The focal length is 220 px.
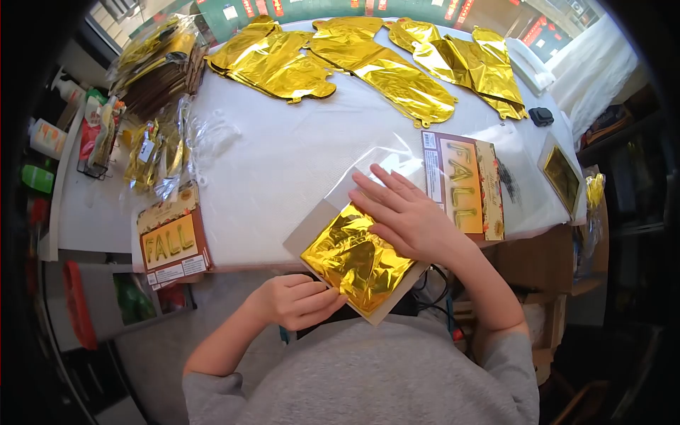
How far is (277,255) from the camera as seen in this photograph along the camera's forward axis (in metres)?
0.326

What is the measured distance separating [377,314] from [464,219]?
21.0 cm

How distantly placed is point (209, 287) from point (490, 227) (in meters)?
1.209

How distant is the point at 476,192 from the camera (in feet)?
1.100

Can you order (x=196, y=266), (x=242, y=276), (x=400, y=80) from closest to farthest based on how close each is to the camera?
1. (x=196, y=266)
2. (x=400, y=80)
3. (x=242, y=276)

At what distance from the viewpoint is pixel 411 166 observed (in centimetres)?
33.9

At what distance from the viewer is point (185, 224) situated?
0.318 m

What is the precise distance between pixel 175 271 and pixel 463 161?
22.52 inches

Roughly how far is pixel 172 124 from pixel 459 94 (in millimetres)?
589

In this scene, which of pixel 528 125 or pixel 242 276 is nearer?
pixel 528 125

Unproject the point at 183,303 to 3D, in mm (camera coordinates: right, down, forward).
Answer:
(-837, 398, 827)

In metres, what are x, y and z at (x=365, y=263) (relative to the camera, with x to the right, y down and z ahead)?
(0.026, 0.056, 0.319)

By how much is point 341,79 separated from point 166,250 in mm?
477

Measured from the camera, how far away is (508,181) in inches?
13.43

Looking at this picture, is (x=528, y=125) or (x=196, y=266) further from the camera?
(x=528, y=125)

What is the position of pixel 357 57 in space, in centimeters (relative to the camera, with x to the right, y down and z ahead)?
(2.2, -35.7, 36.1)

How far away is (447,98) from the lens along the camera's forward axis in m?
0.352

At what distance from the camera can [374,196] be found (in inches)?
11.43

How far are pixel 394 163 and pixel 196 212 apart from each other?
13.90 inches

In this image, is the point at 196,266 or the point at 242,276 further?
the point at 242,276

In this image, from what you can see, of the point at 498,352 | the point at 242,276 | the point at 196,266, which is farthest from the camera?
the point at 242,276

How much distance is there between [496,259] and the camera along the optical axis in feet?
2.567

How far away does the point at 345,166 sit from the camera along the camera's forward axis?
0.341m
